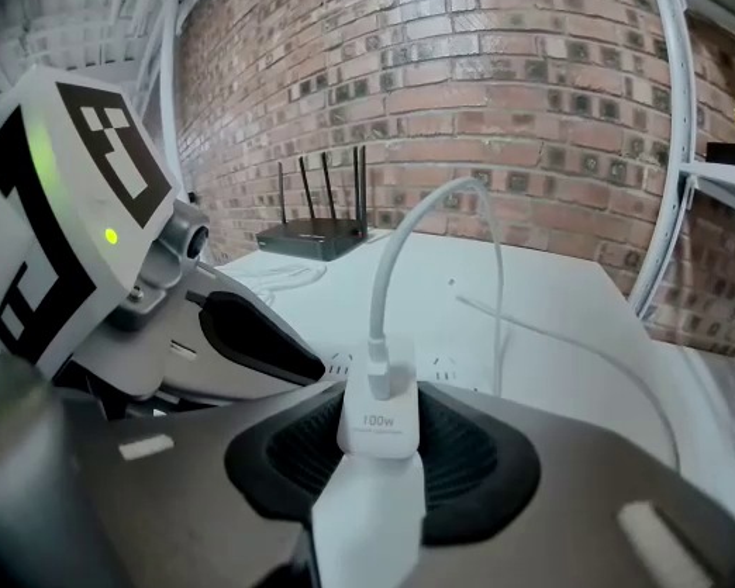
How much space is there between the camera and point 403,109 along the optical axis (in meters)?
0.393

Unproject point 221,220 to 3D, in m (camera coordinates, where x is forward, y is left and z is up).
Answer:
(1.147, 0.910, 0.439)

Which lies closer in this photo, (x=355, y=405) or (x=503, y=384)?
(x=355, y=405)

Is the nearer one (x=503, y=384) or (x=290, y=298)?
(x=503, y=384)

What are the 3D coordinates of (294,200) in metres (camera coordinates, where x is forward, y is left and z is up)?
(0.730, 0.273, 0.342)

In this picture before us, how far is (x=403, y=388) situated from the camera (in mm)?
94

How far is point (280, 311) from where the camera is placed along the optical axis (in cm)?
28.9

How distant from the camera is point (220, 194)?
102.7 cm

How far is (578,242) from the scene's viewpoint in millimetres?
331

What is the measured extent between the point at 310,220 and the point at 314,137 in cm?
27.7

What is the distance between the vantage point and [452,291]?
29.7 cm

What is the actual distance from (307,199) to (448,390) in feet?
2.066

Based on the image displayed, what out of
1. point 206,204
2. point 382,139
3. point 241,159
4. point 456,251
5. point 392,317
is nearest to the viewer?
point 392,317

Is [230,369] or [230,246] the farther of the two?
[230,246]

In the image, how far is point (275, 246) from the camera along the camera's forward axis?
0.478 metres

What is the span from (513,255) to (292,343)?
0.447 meters

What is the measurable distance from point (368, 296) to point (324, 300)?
64mm

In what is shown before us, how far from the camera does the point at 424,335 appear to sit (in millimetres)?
232

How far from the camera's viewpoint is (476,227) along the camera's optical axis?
451 millimetres

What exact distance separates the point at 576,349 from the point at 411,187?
0.477 meters

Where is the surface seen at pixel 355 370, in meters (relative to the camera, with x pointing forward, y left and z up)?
(0.105, 0.006, -0.039)

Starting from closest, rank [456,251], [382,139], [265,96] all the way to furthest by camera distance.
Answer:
[456,251]
[382,139]
[265,96]

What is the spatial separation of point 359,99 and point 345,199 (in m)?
0.286
